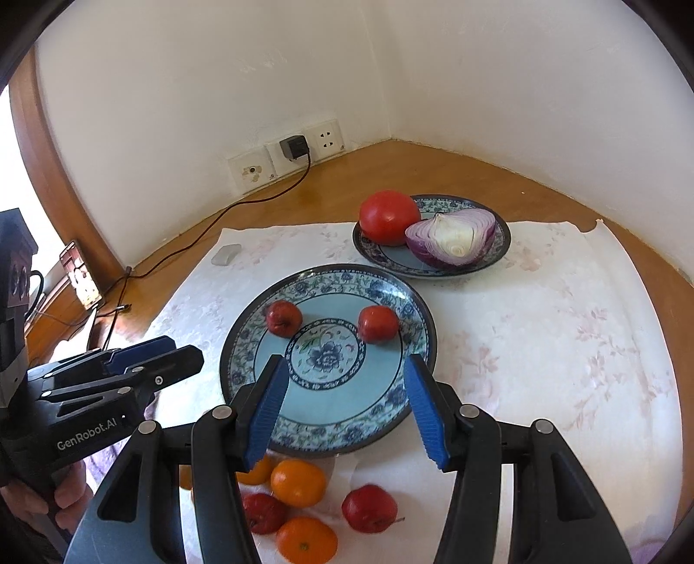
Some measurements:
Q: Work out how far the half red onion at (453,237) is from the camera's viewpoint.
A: 199 mm
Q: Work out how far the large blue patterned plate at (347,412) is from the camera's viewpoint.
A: 169 mm
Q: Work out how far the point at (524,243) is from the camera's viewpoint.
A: 250 mm
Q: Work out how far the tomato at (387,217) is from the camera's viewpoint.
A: 257 mm
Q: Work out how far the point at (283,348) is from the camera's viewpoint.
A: 220 mm
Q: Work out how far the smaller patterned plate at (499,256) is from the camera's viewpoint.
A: 217 mm
